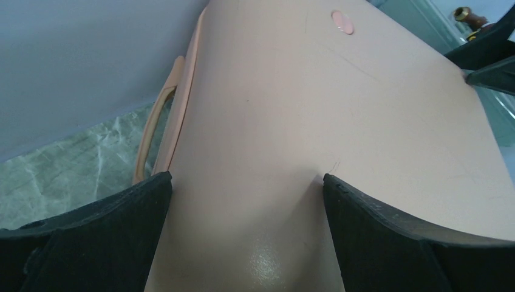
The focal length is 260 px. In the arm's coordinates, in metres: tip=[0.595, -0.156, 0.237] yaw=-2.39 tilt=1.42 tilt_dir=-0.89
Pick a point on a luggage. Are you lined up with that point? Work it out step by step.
Luggage: pixel (308, 100)
Where the gripper would land if lowered straight down: (246, 178)
Offset right in the image ~ 0.035 m
Offset up in the image ~ 0.056 m
Image right, in the arm's axes = (cos(yaw), sin(yaw)) = (cos(-2.39), sin(-2.39)) = (-0.731, -0.683)
Image up, in the arm's axes = (-sin(yaw), cos(yaw)) = (0.683, -0.731)
Move = offset right * image right + offset up * image up = 0.035 * (-0.731, -0.683) + 0.056 * (0.683, -0.731) = (0.013, -0.065) m
New position = tip + move = (0.595, -0.156) + (0.013, -0.065) = (0.608, -0.221) m
Distance to move = sqrt(0.013**2 + (-0.065)**2) = 0.066 m
Lined up (within 0.02 m)? 0.066 >= 0.02, so no
